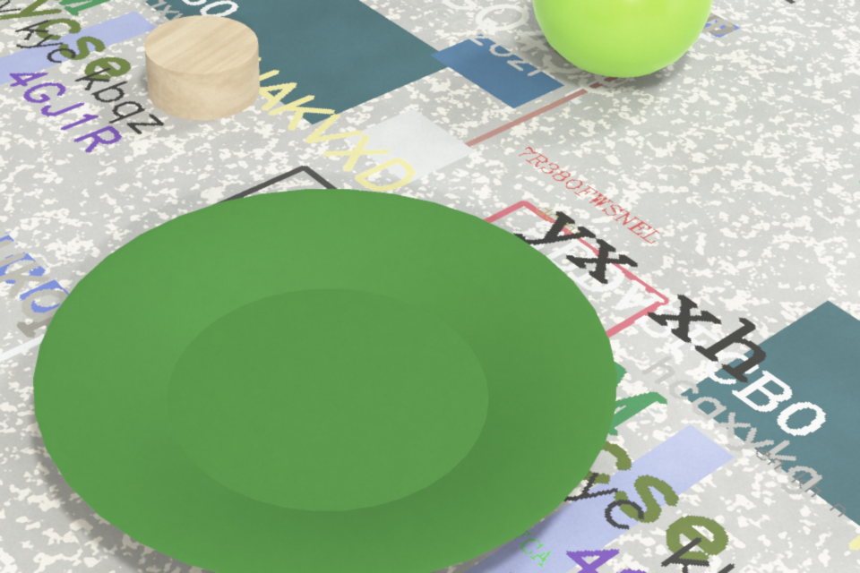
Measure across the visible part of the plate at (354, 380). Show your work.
Actual size ≈ 16.9 cm
Endpoints: (33, 380), (616, 380)
Size in the image = 616 − 33 = 583 px
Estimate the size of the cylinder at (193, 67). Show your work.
Actual size ≈ 4.1 cm
Endpoints: (146, 69), (258, 65)
Size in the image = √((258 − 146)² + (69 − 65)²) = 112 px
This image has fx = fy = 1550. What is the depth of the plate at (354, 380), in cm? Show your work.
Distance = focal length × actual size ÷ size in the image = 1550 × 16.9 ÷ 583 = 44.9 cm
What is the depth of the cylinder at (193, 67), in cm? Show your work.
Distance = focal length × actual size ÷ size in the image = 1550 × 4.1 ÷ 112 = 56.7 cm
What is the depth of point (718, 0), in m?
0.667
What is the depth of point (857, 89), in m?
0.615
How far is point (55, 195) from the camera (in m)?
0.541
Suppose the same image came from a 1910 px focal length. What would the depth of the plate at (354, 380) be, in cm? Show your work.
Distance = focal length × actual size ÷ size in the image = 1910 × 16.9 ÷ 583 = 55.4 cm
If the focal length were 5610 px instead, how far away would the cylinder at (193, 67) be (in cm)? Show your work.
Distance = focal length × actual size ÷ size in the image = 5610 × 4.1 ÷ 112 = 205.4 cm
